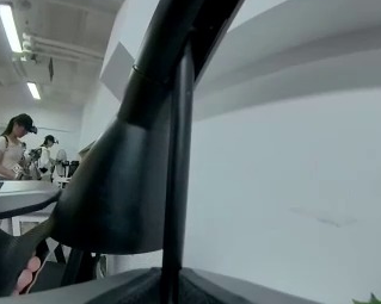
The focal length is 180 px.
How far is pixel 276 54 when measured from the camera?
0.485 metres

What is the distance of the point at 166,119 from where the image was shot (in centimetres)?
12.7

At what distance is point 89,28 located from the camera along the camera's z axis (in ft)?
7.307

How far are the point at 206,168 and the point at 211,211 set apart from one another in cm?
15.4

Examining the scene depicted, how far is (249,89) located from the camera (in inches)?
21.85

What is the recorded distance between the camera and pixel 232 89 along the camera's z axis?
0.609 m

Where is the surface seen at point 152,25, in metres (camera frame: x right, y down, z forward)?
(-0.023, -0.084, 0.107)

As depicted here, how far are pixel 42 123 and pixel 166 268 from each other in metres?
5.706

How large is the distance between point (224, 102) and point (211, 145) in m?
0.153

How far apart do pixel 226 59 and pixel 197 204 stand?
50.4 centimetres

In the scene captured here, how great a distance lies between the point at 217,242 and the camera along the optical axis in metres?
0.538

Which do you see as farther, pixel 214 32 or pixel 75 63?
pixel 75 63

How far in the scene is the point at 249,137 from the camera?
0.529 m

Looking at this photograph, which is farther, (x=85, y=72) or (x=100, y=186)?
(x=85, y=72)

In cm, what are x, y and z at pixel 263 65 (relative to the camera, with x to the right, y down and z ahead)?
(22.1, -26.5, 52.1)

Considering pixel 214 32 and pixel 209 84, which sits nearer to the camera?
pixel 214 32

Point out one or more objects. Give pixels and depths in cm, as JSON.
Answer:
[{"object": "thin upright stem", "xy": [177, 186], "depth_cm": 10.3}]

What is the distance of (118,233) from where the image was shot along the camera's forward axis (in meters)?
0.112
